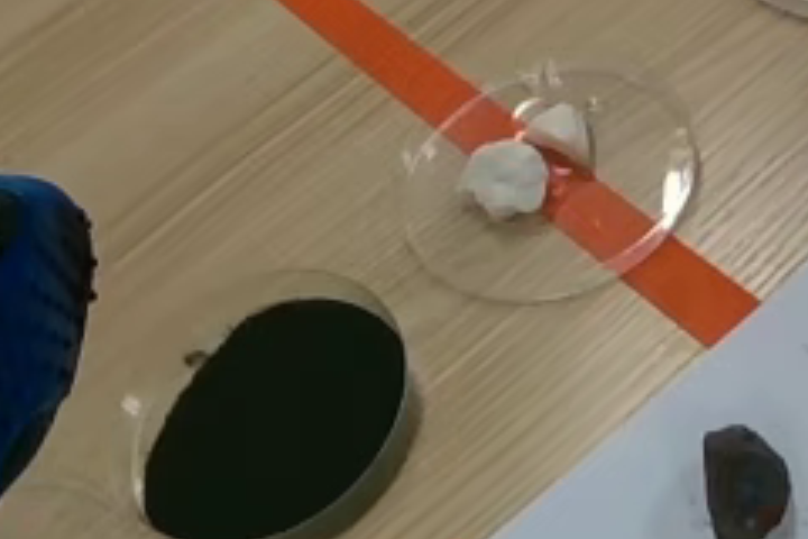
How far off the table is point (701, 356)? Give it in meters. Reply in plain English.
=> Its height is 0.000 meters.
